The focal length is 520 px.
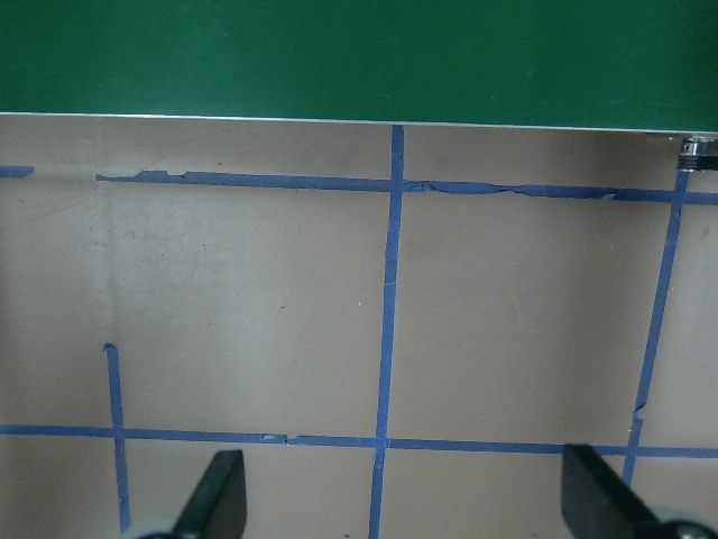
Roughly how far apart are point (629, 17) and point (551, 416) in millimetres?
338

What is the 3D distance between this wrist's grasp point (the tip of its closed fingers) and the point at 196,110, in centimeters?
27.9

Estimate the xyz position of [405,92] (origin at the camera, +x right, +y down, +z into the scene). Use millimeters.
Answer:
(29, -118, 349)

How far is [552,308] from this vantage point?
1.525 feet

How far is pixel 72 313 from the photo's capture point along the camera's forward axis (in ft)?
1.530

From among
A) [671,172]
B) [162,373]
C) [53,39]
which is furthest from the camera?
[162,373]

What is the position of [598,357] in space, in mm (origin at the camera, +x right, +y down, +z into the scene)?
(216, 80, 476)

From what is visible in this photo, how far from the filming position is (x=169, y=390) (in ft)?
1.588

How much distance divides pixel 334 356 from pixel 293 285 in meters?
0.076

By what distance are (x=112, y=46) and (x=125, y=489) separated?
40.4 cm

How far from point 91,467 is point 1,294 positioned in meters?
0.184

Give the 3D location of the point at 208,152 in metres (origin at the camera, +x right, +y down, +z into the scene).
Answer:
(-0.127, -0.097, 0.433)

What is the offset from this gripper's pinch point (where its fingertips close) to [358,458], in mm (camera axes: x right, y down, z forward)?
(-15, 124, 341)

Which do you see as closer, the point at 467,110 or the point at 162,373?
the point at 467,110

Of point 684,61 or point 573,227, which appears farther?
point 573,227

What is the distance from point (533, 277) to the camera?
0.458 m

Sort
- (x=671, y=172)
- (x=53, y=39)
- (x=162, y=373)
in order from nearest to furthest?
1. (x=53, y=39)
2. (x=671, y=172)
3. (x=162, y=373)

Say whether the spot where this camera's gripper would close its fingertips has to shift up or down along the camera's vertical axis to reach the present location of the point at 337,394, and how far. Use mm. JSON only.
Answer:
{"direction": "down", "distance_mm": 59}

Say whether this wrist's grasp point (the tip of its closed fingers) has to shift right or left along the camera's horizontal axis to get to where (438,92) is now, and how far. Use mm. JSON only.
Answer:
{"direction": "right", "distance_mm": 39}

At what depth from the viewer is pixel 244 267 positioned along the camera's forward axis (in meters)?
0.456

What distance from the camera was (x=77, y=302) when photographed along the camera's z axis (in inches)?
18.26

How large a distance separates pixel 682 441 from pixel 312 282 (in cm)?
38.5

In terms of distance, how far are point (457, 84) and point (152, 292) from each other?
1.013 ft

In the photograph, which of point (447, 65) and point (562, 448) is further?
point (562, 448)

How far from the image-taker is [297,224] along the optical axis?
0.447m

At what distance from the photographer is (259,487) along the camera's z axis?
1.669 feet

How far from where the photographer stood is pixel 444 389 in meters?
0.484
